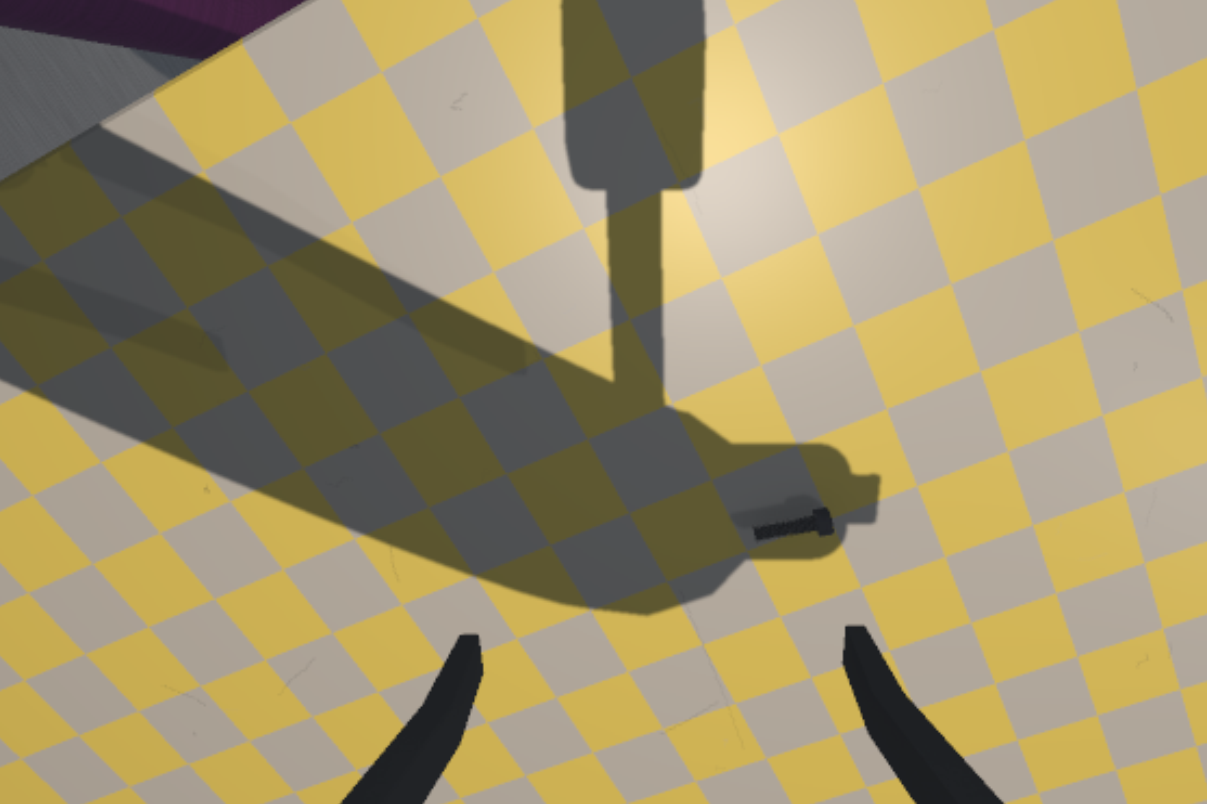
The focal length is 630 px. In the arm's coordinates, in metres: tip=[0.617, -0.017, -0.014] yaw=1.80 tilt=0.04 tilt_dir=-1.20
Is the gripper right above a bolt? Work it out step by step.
Bolt: at (798, 525)
Where the gripper would land: (668, 474)
Error right in the picture: about 0.044 m
Error up in the picture: about -0.017 m
Picture right, in the arm's axes = (cos(yaw), sin(yaw)) = (cos(1.80), sin(1.80)) = (-0.227, 0.974)
Picture up, in the arm's axes = (-sin(yaw), cos(yaw)) = (-0.974, -0.227)
Move = error right * picture right + error up * picture up = 0.044 * (-0.227, 0.974) + (-0.017) * (-0.974, -0.227) = (0.007, 0.047) m
Target = tip + move = (0.617, -0.017) + (0.007, 0.047) = (0.624, 0.030) m
Distance to move = sqrt(0.007^2 + 0.047^2) = 0.048 m
Lined up (within 0.02 m)? 0.048 >= 0.02, so no
